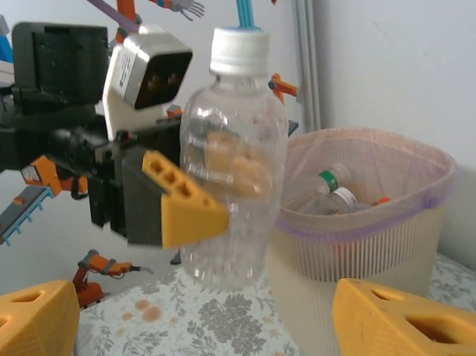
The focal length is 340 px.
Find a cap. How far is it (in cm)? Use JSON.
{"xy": [238, 49], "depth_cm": 18.1}
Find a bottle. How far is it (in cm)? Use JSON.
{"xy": [234, 120], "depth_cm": 18.8}
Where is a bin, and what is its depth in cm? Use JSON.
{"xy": [385, 244], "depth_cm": 39.2}
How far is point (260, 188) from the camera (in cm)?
19.6
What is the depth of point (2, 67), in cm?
62.0
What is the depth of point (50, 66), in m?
0.262
